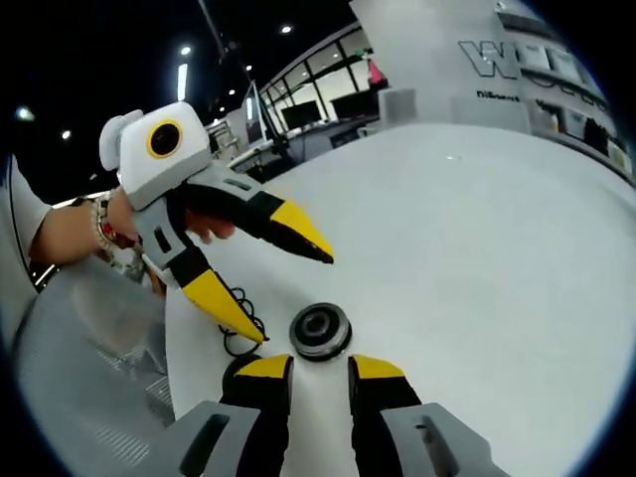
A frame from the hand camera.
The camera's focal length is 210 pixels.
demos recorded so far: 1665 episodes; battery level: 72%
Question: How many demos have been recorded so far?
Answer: So far, 1665 episodes have been recorded.

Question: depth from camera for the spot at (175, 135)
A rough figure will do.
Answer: roughly 10 cm

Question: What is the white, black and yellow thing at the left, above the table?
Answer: a hand-held gripper

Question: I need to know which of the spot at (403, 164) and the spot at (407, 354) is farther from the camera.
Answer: the spot at (403, 164)

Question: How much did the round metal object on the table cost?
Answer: The photo can't tell me what it cost.

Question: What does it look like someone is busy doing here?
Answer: handling a small round part with grippers

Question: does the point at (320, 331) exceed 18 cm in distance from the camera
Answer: no

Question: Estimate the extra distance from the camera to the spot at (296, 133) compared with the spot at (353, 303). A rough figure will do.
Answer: roughly 227 cm

